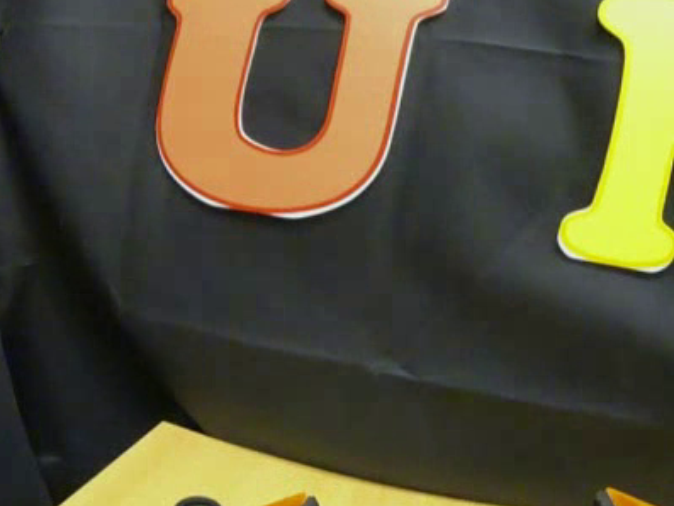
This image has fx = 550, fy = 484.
Please determine whether point 396,138 is closer to the camera than point 97,153. Return a boolean.
Answer:
True
how about point 469,435, is it farther than 100 cm from the camera
Return a boolean.
Answer:
False
Is point 387,299 more distant from the camera than 86 cm? Return a boolean.
Answer:
False
